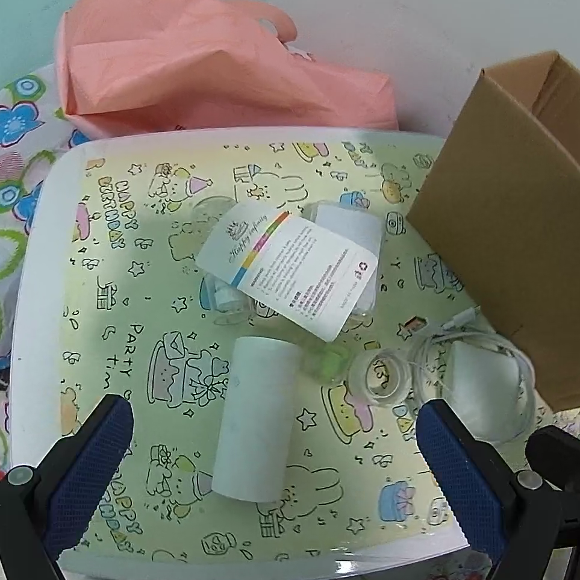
What would you say the width of the white paper roll is?
4.8cm.
How far is the pink bag from me, looking through this camera?
26.2cm.
